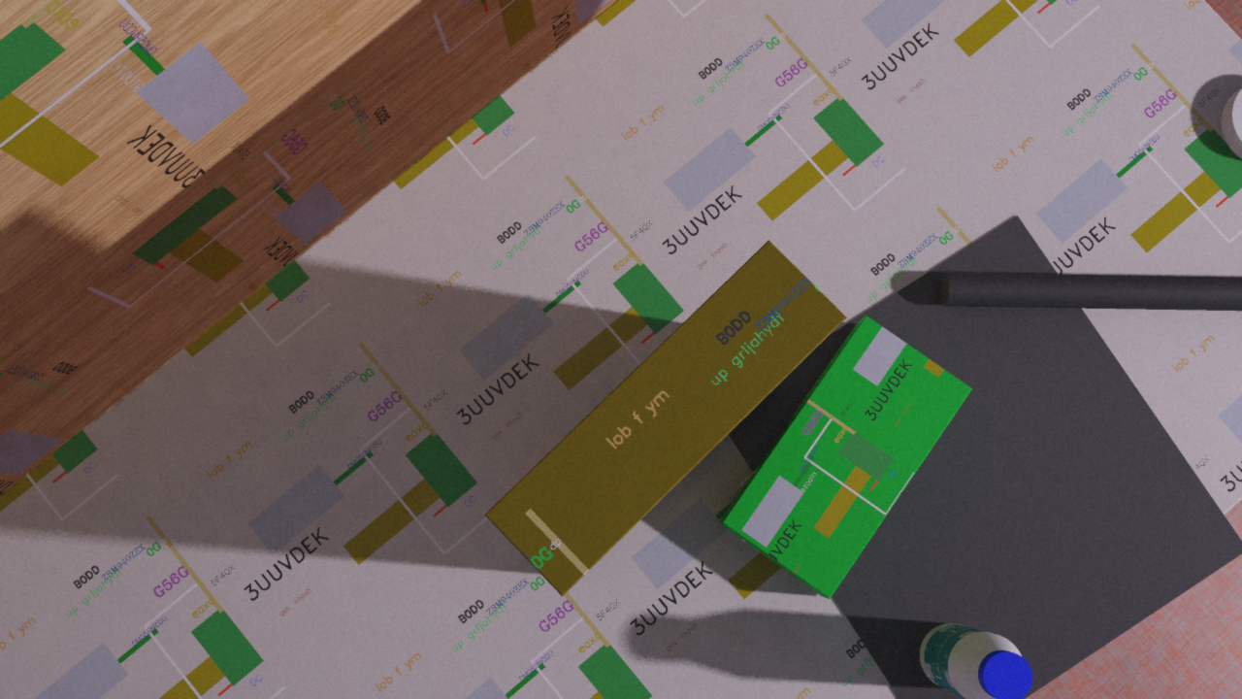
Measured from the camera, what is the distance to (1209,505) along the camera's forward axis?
0.99 metres

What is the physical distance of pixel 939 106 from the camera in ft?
3.38

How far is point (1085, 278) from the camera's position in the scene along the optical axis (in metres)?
0.99

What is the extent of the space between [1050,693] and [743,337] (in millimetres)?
1139

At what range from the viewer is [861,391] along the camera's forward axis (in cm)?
95.8

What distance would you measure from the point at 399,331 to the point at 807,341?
40.8 cm

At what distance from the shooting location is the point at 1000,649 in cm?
85.2

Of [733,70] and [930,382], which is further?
[733,70]

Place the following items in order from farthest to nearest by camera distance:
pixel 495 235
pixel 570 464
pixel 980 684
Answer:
1. pixel 495 235
2. pixel 980 684
3. pixel 570 464

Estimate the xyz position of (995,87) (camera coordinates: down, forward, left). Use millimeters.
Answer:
(-198, 1031, -283)

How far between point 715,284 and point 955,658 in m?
0.32

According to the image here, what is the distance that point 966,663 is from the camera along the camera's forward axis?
0.86m

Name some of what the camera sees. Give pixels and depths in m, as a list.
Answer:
- box (845, 456): 0.952 m

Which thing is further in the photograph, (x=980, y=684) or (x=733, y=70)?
(x=733, y=70)

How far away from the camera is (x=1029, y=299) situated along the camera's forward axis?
98.4cm

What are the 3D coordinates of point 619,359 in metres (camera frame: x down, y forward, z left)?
(0.008, 1.004, 0.001)

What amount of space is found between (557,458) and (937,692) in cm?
42.8

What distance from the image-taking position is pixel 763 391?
0.69 m
